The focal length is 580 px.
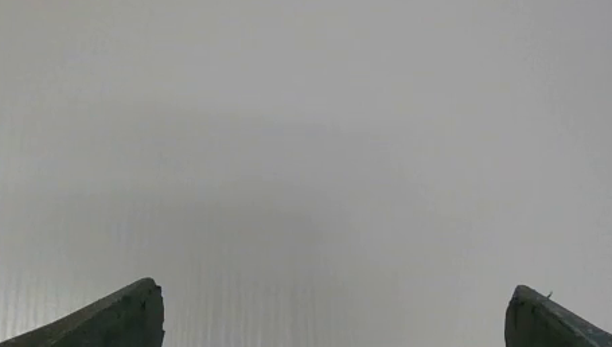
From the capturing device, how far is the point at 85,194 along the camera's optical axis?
0.297m

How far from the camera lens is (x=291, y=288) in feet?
1.023

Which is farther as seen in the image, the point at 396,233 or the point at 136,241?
the point at 396,233

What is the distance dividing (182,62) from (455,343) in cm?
22.6

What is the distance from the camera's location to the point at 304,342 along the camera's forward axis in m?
0.303

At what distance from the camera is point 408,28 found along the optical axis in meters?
0.408

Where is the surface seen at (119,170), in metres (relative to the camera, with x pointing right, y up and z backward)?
(-0.095, 0.001, -0.307)

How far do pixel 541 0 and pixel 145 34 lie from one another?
12.34 inches

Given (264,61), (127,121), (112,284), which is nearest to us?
(112,284)

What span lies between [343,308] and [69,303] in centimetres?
13.8

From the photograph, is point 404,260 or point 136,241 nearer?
point 136,241

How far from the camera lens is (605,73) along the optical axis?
1.525ft

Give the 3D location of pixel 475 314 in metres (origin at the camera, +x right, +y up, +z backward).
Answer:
(0.104, -0.086, -0.343)

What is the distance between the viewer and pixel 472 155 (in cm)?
38.6

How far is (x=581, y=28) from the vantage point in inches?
18.63

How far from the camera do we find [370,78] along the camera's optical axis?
1.251 ft

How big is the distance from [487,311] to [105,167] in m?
0.234

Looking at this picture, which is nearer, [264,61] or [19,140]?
[19,140]

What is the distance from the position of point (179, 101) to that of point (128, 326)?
0.724ft

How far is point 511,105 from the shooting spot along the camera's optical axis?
0.415 metres

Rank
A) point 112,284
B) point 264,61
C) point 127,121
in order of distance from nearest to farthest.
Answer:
point 112,284 → point 127,121 → point 264,61

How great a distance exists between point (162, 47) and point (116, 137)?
0.062 m

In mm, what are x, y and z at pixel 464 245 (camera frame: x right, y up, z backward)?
(100, -45, -358)
